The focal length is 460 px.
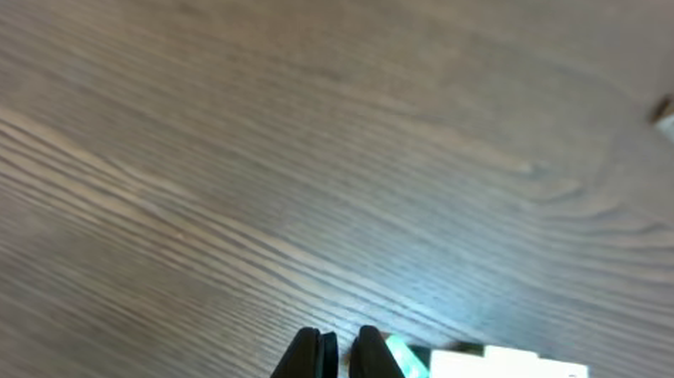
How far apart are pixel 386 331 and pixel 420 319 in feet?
0.076

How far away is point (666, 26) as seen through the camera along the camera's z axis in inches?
14.83

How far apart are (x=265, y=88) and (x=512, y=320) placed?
221mm

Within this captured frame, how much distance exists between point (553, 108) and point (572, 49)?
5.6 cm

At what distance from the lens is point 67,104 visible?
289 mm

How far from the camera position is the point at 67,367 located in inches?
9.89

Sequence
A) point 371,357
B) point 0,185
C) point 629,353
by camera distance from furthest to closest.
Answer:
1. point 629,353
2. point 0,185
3. point 371,357

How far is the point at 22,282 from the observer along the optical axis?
25.9 centimetres

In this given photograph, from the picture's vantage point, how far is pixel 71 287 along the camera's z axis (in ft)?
0.859

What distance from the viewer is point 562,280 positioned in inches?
12.08

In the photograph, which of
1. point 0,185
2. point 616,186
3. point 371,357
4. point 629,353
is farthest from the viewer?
point 616,186

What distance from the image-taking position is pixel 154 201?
11.08 inches

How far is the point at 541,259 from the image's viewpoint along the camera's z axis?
308 mm

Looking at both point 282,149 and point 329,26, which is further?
point 329,26

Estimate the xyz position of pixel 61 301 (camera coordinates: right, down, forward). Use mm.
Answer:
(-158, 65, 259)

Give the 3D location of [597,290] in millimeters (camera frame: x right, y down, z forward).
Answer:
(173, 67, 309)

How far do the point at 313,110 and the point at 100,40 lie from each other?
0.150m

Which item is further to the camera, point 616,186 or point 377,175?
point 616,186

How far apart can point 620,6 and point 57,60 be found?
16.69 inches

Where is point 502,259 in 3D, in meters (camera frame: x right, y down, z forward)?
(0.108, 0.046, 0.304)

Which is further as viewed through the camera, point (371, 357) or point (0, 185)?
point (0, 185)

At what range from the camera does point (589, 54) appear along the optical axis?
1.175 feet

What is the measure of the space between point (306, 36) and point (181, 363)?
0.748 feet
